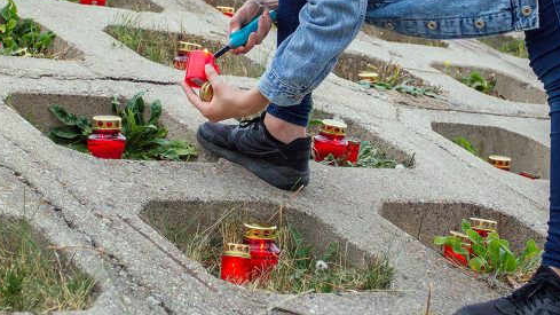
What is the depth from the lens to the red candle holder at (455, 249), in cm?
250.4
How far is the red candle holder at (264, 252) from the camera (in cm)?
228.1
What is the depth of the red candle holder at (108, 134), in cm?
265.6
